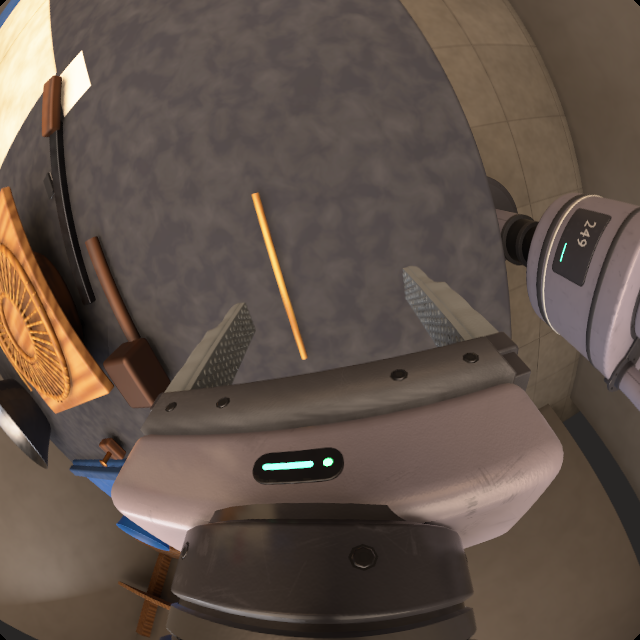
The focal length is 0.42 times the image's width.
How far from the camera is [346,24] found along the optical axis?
0.780 feet

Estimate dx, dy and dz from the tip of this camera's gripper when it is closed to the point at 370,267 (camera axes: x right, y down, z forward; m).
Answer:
(0.078, -0.072, 0.244)

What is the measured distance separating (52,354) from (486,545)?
2308mm

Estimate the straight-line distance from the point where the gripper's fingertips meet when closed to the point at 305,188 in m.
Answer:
0.267

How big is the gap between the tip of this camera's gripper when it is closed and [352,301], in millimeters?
278

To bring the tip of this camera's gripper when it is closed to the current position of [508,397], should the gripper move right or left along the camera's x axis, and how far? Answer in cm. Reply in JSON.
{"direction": "right", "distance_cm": 3.8}

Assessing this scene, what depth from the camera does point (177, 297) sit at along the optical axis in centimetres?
46.4

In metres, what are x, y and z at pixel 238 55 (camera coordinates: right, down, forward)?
(-0.129, -0.419, 0.267)

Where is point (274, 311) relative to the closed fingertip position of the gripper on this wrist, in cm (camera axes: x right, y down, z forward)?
(-8.4, -0.1, 28.6)

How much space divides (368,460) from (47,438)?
62.48 inches

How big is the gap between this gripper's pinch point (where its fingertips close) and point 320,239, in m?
0.253

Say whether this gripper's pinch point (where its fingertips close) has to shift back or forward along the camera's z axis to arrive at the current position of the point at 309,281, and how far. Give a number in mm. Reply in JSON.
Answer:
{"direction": "forward", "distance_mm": 259}

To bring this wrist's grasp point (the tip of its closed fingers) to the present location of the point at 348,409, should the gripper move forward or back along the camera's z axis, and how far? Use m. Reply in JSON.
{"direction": "back", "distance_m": 0.124}

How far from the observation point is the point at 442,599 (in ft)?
0.067

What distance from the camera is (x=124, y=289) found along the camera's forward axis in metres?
0.459

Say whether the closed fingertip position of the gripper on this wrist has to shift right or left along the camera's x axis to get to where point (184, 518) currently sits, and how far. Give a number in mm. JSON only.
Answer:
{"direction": "left", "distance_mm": 32}

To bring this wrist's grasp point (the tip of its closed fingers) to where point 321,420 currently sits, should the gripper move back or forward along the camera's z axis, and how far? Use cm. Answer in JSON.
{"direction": "back", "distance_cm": 12.5}

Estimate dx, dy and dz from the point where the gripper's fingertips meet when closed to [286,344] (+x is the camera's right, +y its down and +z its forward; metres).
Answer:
(-0.067, 0.060, 0.316)

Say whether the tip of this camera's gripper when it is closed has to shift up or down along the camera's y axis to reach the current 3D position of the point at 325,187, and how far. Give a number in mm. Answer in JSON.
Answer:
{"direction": "up", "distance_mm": 186}

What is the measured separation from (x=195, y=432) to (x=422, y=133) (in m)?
0.452
